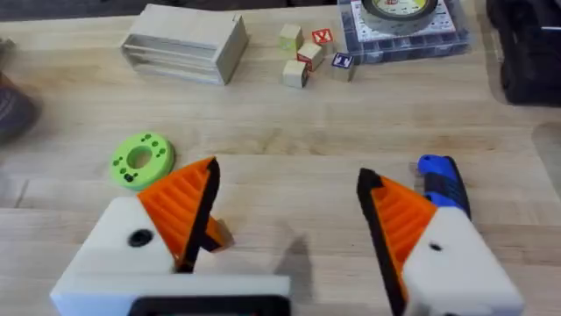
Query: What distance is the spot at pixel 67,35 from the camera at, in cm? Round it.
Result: 64
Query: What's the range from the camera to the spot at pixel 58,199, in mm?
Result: 465
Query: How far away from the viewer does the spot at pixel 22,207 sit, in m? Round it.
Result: 0.47
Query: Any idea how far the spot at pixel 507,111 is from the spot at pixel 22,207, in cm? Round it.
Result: 71
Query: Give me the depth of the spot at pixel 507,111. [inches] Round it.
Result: 18
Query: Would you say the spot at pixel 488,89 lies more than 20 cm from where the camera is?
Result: yes
